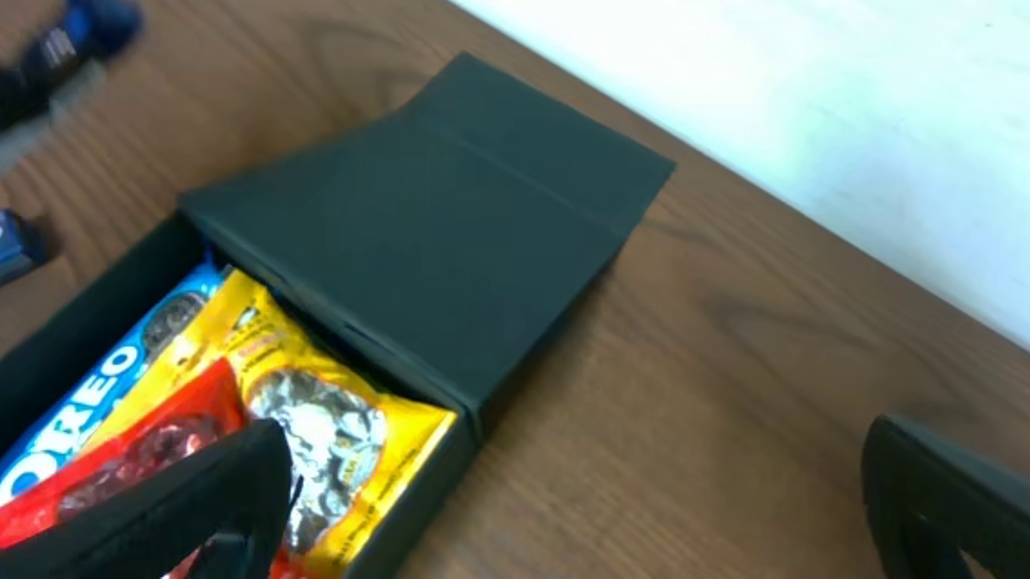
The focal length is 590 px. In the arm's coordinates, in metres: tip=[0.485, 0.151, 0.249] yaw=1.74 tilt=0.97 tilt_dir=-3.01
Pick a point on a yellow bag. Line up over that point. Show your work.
Yellow bag: pixel (364, 434)
Spot straight below the gripper: (539, 559)
Error right in the image ≈ -0.087 m
Error up in the image ≈ 0.049 m
Image right, in the arm's axes = (cos(yaw), sin(yaw)) = (cos(1.74), sin(1.74)) = (-0.168, 0.986)
Image up, in the arm's axes = (-sin(yaw), cos(yaw)) = (-0.986, -0.168)
Move = error right * image right + error up * image up = -0.087 * (-0.168, 0.986) + 0.049 * (-0.986, -0.168) = (-0.034, -0.094) m
New position = tip + move = (0.485, 0.151) + (-0.034, -0.094) = (0.451, 0.057) m
Length of the move = sqrt((-0.034)^2 + (-0.094)^2) = 0.100 m
Lined up before the move (within 0.02 m)? 0.100 >= 0.02, so no
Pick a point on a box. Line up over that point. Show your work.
Box: pixel (429, 233)
Spot straight below the gripper: (539, 559)
Error right in the image ≈ -0.071 m
Error up in the image ≈ 0.168 m
Image right, in the arm's axes = (cos(yaw), sin(yaw)) = (cos(1.74), sin(1.74)) = (-0.168, 0.986)
Image up, in the arm's axes = (-sin(yaw), cos(yaw)) = (-0.986, -0.168)
Move = error right * image right + error up * image up = -0.071 * (-0.168, 0.986) + 0.168 * (-0.986, -0.168) = (-0.154, -0.098) m
New position = tip + move = (0.485, 0.151) + (-0.154, -0.098) = (0.331, 0.053) m
Length of the move = sqrt((-0.154)^2 + (-0.098)^2) = 0.183 m
Lined up before the move (within 0.02 m)? 0.183 >= 0.02, so no
